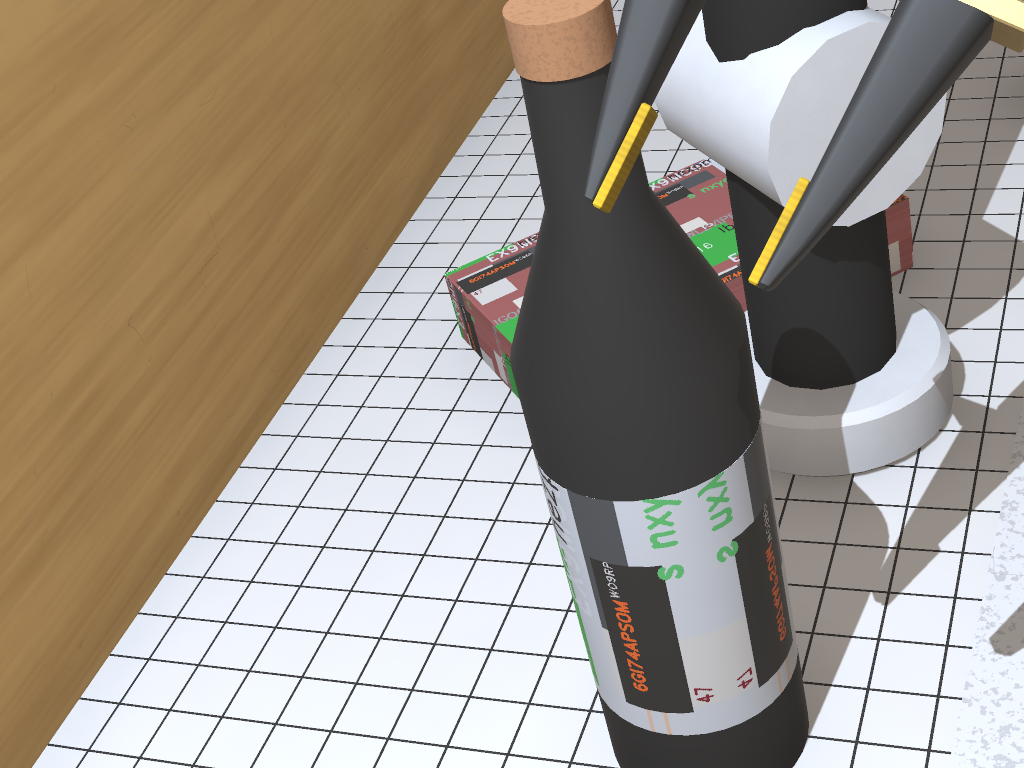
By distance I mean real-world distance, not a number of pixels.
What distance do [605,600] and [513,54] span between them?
0.189 m

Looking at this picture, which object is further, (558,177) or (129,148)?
(129,148)

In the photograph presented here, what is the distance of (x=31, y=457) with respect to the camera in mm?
667

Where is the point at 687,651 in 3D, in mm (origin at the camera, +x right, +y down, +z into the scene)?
(59, 90, 534)

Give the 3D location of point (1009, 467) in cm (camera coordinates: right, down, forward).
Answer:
(21.7, 3.6, 69.1)

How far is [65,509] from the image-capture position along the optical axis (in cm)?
68.8

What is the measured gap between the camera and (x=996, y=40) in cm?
36.8

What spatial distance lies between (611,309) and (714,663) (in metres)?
0.142

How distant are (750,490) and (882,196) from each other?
186 mm

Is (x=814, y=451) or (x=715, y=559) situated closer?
(x=715, y=559)

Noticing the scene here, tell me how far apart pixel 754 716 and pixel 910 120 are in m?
0.268

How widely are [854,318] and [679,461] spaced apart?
0.227 metres

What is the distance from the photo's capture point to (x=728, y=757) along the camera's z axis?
0.566m

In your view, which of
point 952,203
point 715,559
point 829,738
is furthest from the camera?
point 952,203

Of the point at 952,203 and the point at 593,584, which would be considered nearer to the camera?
the point at 593,584

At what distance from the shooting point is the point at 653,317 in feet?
1.539

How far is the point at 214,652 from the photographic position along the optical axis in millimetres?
706

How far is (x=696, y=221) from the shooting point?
0.829 metres

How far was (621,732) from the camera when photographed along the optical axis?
1.902 ft

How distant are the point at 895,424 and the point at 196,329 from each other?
1.100 feet

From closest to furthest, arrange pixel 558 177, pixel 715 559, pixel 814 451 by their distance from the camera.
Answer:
pixel 558 177, pixel 715 559, pixel 814 451

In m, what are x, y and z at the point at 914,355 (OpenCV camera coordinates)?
(0.181, -0.013, 0.712)

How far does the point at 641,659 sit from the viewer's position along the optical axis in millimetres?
541
